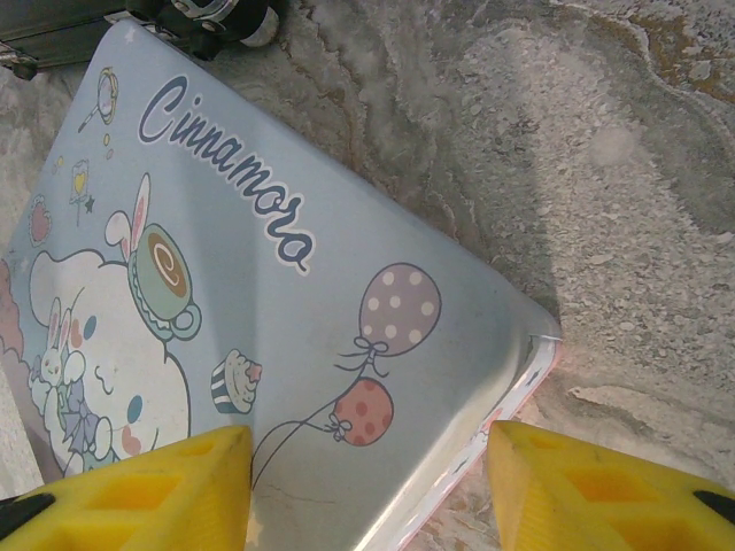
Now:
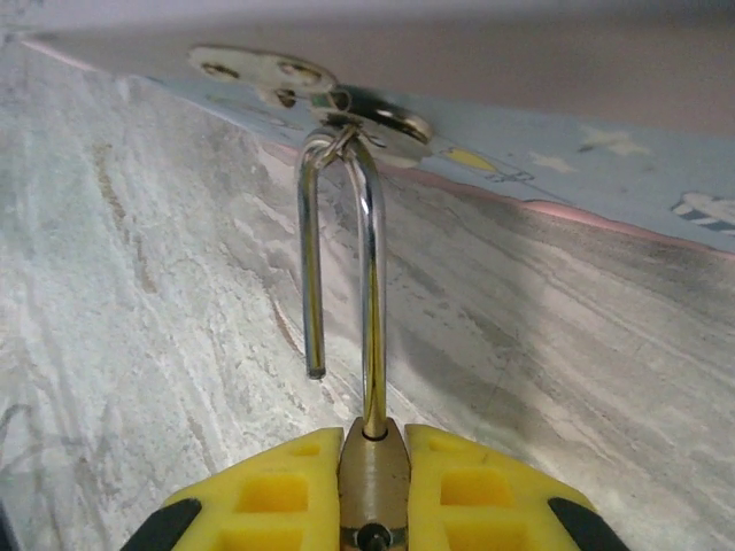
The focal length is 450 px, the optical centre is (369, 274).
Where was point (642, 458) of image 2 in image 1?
out of view
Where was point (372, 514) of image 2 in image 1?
moved
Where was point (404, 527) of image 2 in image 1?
on the gripper
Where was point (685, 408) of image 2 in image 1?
out of view
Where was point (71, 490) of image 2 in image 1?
out of view
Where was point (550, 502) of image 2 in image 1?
on the gripper
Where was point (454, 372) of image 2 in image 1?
out of view
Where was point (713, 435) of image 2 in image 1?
out of view
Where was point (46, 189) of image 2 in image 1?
out of view
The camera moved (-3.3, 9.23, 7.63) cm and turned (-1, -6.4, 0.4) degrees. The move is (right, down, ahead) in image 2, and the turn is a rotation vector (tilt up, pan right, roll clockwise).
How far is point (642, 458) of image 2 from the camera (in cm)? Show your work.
Match in image 1: out of view, so can't triangulate
Depth ≈ 7.9 cm
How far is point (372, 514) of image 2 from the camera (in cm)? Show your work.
Match in image 1: it moved, so can't triangulate
Depth ≈ 6.2 cm
